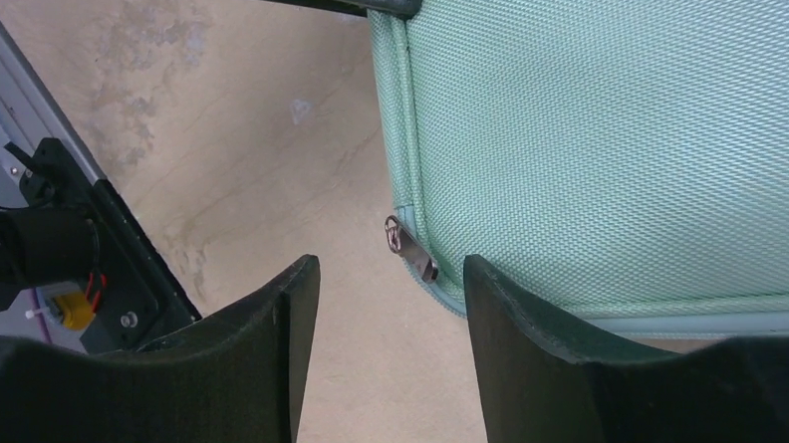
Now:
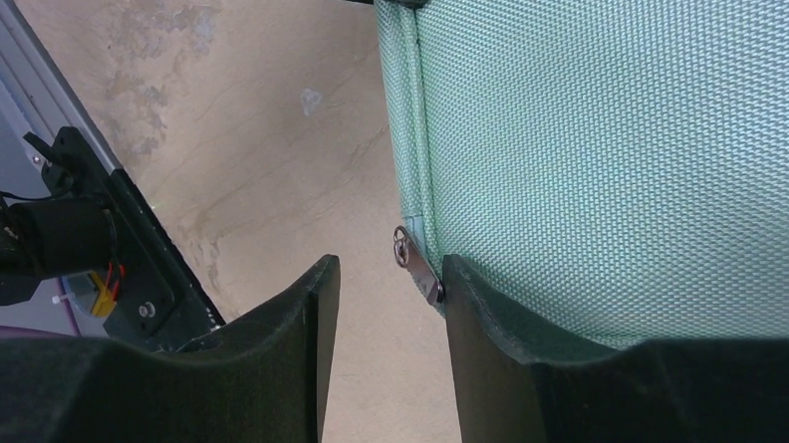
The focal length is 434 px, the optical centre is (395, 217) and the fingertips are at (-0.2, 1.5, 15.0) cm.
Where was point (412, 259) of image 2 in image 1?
[404, 245]
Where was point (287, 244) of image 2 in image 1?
[274, 249]
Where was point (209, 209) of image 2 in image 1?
[196, 217]
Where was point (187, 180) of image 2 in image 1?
[174, 189]
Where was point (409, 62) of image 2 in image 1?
[400, 66]
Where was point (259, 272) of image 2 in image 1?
[246, 277]
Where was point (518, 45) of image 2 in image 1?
[498, 50]
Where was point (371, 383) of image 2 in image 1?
[357, 383]
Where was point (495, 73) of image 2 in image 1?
[478, 75]
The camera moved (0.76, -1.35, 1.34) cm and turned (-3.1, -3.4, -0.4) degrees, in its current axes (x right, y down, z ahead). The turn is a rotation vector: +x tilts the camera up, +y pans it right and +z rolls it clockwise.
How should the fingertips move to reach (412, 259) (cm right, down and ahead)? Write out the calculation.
Same point in image 1: (404, 245)
Lens distortion: small
With the camera's turn undone = (404, 245) rotated by (3.1, 3.4, 0.4) degrees = (430, 222)
Parallax in y = 222 − 259 = -37 px
Pixels from centre = 222 − 217 = 5 px
Depth = (focal length × move down − pixels from centre × move ahead) ÷ parallax = (434 × (-1.35) − 5 × 1.34) ÷ (-37) = (-585.9 − 6.7) ÷ (-37) = -592.6 ÷ (-37) = 16.0 cm
Right of the camera = (x − centre x) × depth ÷ focal length = (412 − 395) × 16.0 ÷ 434 = 0.6 cm
Down from the camera = (y − centre y) × depth ÷ focal length = (259 − 217) × 16.0 ÷ 434 = 1.5 cm
From the fingertips = (right, down, depth) − fingertips = (0.6, 1.5, 16.0) − (-0.2, 1.5, 15.0) = (0.8, 0.0, 1.0) cm
Would the fingertips close on that exact spot? maybe
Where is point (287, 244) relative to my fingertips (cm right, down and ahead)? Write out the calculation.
Same point in image 1: (274, 249)
Lens distortion: small
With the camera's turn undone = (274, 249) rotated by (3.1, 3.4, 0.4) degrees = (301, 224)
Parallax in y = 224 − 244 = -20 px
Pixels from centre = 224 − 217 = 7 px
Depth = (focal length × move down − pixels from centre × move ahead) ÷ parallax = (434 × (-1.35) − 7 × 1.34) ÷ (-20) = (-585.9 − 9.38) ÷ (-20) = -595.28 ÷ (-20) = 29.8 cm
Right of the camera = (x − centre x) × depth ÷ focal length = (287 − 395) × 29.8 ÷ 434 = -7.4 cm
Down from the camera = (y − centre y) × depth ÷ focal length = (244 − 217) × 29.8 ÷ 434 = 1.9 cm
From the fingertips = (right, down, depth) − fingertips = (-7.4, 1.9, 29.8) − (-0.2, 1.5, 15.0) = (-7.2, 0.4, 14.8) cm
Would the fingertips close on that exact spot? no
